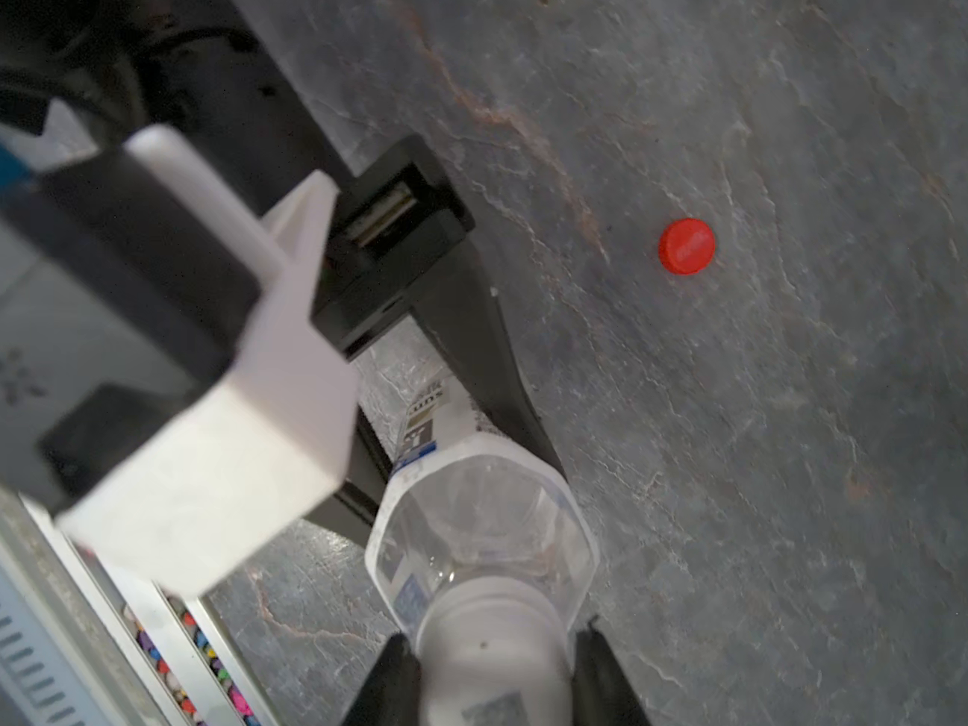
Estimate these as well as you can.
**Would a robot that believes the small round white plastic cap at (495, 703) is further left than the red cap at (689, 242) in this view be mistaken?**
no

**To shift a digital zoom from framing the red cap at (689, 242) to framing the small round white plastic cap at (495, 703), which horizontal direction must the view pan in the image, right or left?**
left

**If a banner gradually covered the image from the bottom up, which of the small round white plastic cap at (495, 703) or the red cap at (689, 242) would be hidden first?**
the small round white plastic cap

**First claim: the small round white plastic cap at (495, 703) is nearer the camera than the red cap at (689, 242). Second claim: the red cap at (689, 242) is nearer the camera than the small round white plastic cap at (495, 703). Which is true, the second claim or the first claim?**
the first claim

**If both were identical tools, which would look smaller to this wrist camera, the small round white plastic cap at (495, 703) or the red cap at (689, 242)?**
the red cap

